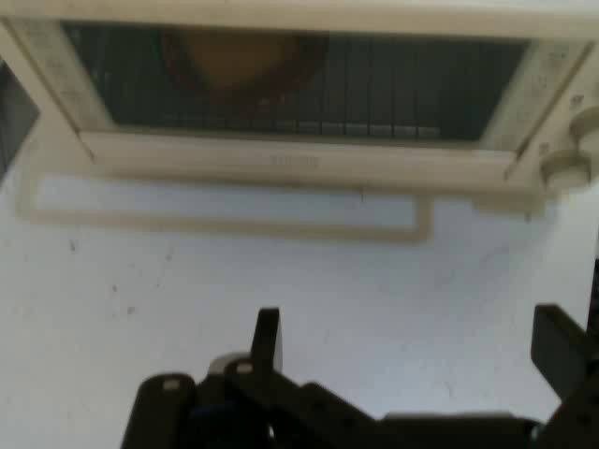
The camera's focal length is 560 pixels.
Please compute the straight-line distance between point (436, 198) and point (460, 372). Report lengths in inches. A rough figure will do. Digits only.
7
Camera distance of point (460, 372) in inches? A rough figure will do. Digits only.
20
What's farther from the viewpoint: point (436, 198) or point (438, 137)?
point (436, 198)
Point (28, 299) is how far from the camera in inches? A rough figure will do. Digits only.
21
